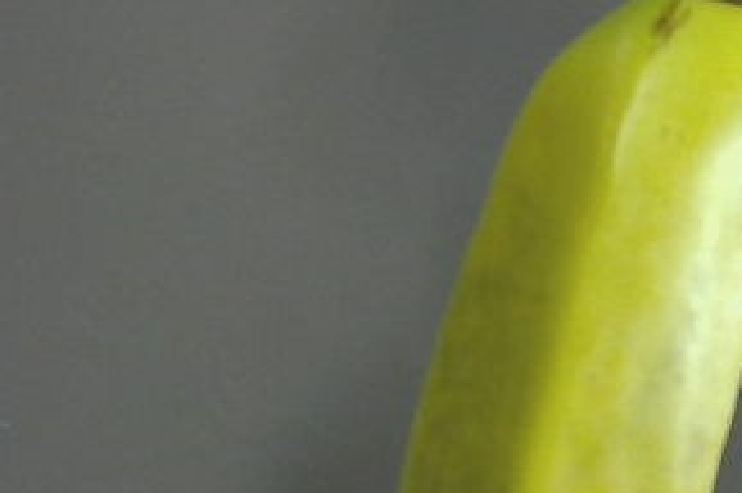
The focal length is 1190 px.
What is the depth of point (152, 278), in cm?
35.4
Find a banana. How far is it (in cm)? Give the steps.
Location: (599, 327)
Endpoints: (445, 324), (737, 392)
Span in pixels = √((737 - 445)² + (392 - 324)²) = 300 px
Real span ≈ 3.6 cm
Distance = focal length · real span / span in pixels = 1190 · 3.6 / 300 = 14.3 cm
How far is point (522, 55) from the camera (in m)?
0.349
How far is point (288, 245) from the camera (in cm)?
35.0
